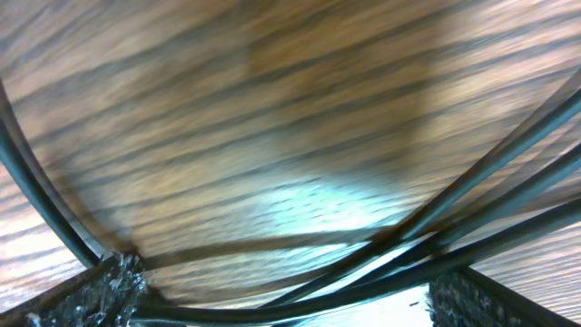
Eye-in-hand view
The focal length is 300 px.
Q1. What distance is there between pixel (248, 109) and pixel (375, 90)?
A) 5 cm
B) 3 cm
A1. B

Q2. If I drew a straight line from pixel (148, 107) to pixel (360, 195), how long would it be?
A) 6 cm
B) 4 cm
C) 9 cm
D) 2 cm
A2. A

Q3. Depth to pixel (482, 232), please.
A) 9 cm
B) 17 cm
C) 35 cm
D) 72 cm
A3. A

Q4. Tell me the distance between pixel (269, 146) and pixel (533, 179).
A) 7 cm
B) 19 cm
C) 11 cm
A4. A

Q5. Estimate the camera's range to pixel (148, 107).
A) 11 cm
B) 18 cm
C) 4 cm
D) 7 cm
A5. D

